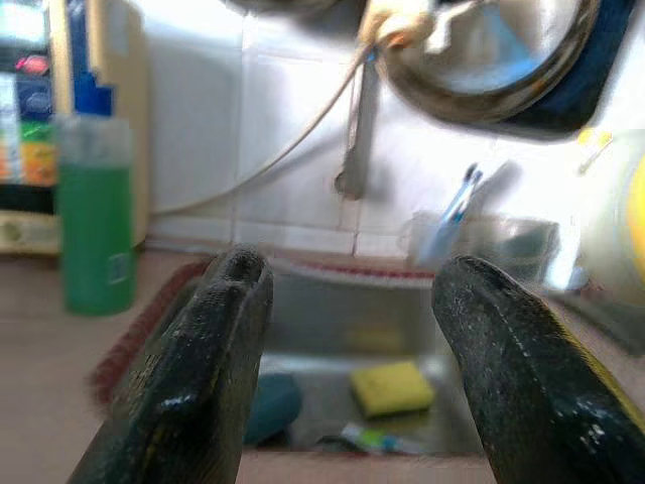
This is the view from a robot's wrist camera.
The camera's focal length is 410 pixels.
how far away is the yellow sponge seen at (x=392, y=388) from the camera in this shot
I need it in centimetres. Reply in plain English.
From the viewpoint of this photo, the yellow sponge seen at (x=392, y=388) is 52.7 cm away.
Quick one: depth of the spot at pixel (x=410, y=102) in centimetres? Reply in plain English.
The distance from the camera to the spot at pixel (x=410, y=102) is 56.0 cm.
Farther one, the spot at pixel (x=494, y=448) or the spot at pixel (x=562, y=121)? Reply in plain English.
Of the spot at pixel (x=494, y=448) and the spot at pixel (x=562, y=121), the one sitting further away is the spot at pixel (x=562, y=121).
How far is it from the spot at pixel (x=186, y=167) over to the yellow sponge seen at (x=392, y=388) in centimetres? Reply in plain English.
A string stretched from the spot at pixel (x=186, y=167) to the yellow sponge seen at (x=392, y=388) would measure 41.1 cm.
